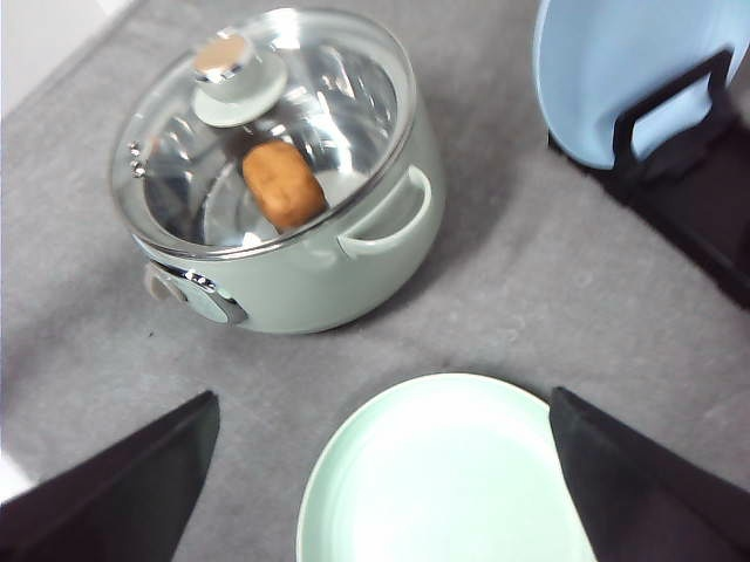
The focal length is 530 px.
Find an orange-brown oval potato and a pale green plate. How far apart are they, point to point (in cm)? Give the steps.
Orange-brown oval potato: pixel (279, 178), depth ≈ 41.4 cm
Pale green plate: pixel (441, 473), depth ≈ 36.2 cm
Difference in the image plane ≈ 24.3 cm
Depth difference = 41.4 − 36.2 = 5.2 cm
Straight-line distance = √(difference in the image plane² + depth difference²) = √(24.3² + 5.2²) = 24.9 cm
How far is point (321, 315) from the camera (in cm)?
39.7
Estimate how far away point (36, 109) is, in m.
0.747
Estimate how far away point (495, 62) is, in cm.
55.9
